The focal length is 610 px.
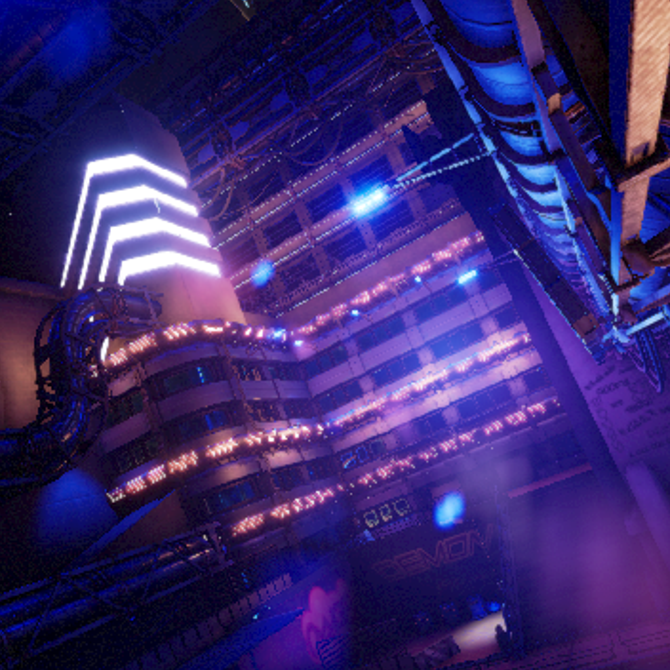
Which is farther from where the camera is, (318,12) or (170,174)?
(318,12)

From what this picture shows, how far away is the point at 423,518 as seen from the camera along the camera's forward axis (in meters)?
42.6

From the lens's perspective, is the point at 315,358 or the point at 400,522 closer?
the point at 400,522

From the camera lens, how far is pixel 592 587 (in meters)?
27.9

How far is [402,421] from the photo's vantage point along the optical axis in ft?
144

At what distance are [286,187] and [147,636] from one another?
3839cm

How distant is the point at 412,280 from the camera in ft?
146

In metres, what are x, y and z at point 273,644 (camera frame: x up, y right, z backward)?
(-15.71, -3.11, -29.87)

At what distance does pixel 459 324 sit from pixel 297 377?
1335 cm

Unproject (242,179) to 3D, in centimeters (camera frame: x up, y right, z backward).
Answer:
(1475, -884, -6002)

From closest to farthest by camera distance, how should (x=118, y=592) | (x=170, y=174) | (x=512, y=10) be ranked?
(x=512, y=10) < (x=118, y=592) < (x=170, y=174)

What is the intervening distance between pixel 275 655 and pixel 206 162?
41.5 metres

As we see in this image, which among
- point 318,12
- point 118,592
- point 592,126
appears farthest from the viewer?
point 318,12

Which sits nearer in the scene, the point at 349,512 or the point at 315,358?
the point at 349,512

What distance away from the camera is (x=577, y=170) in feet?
21.3

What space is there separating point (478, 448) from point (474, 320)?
8918 millimetres

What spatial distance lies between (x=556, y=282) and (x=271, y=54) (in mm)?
47750

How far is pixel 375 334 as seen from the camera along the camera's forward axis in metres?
46.2

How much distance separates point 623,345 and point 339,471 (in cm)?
2977

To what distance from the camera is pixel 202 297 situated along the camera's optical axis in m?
41.4

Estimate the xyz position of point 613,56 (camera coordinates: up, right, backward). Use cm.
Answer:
(129, 130, -292)

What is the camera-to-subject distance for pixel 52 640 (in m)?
19.2

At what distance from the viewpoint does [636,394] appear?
26.2 metres
